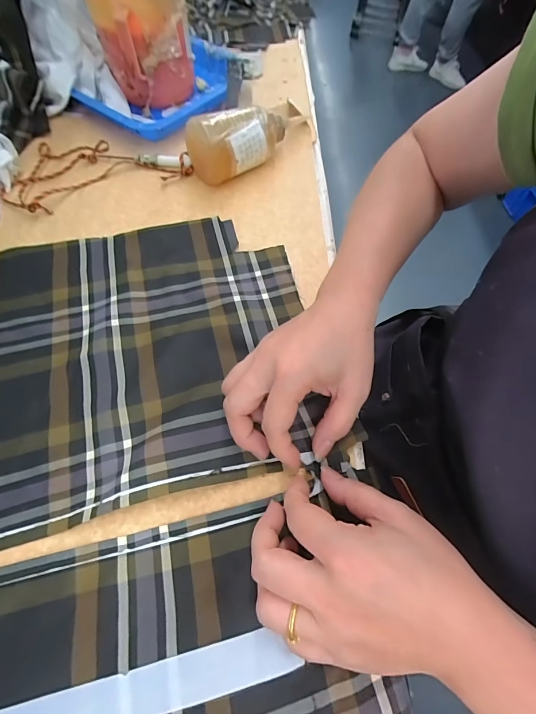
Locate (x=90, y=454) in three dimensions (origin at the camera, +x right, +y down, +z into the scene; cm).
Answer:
(-13.1, 7.3, 26.7)

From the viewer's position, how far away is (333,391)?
0.794ft

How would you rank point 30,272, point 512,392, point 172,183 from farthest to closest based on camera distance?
1. point 172,183
2. point 30,272
3. point 512,392

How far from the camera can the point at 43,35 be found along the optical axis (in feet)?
1.520

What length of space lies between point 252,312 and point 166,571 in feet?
0.685

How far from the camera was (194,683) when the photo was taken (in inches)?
7.71

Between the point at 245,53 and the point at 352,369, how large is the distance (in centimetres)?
61.0

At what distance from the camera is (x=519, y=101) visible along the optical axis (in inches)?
7.80

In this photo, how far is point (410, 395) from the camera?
1.068ft

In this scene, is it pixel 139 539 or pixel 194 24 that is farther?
pixel 194 24

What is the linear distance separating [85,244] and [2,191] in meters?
0.138

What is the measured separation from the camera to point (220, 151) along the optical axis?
0.371 m

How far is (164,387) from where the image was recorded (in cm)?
29.2

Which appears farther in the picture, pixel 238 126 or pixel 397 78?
pixel 397 78

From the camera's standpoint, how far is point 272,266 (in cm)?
35.3

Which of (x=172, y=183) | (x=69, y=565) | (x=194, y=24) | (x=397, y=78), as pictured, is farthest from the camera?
(x=397, y=78)

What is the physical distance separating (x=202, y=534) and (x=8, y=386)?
7.90 inches

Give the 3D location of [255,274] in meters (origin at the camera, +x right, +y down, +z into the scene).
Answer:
(-0.011, -0.082, 0.349)

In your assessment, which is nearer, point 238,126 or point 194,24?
point 238,126

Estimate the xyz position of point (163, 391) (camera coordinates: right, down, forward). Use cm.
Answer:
(-8.5, 2.9, 29.0)

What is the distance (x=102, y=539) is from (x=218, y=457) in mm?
90

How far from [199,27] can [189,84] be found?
20.6cm

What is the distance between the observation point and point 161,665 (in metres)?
0.202
